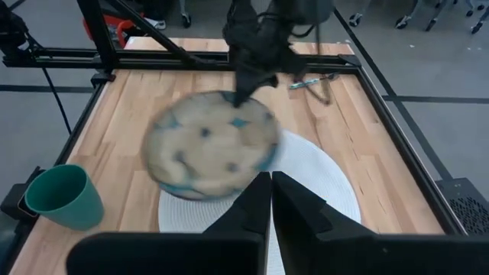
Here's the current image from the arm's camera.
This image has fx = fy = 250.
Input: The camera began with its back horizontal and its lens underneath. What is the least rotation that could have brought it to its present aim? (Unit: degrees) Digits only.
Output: 41
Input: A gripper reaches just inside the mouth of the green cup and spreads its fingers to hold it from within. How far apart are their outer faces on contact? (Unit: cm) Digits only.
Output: 7.1
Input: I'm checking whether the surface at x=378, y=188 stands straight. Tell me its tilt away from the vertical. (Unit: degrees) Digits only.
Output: 90
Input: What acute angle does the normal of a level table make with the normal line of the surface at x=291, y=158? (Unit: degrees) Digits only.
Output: 1
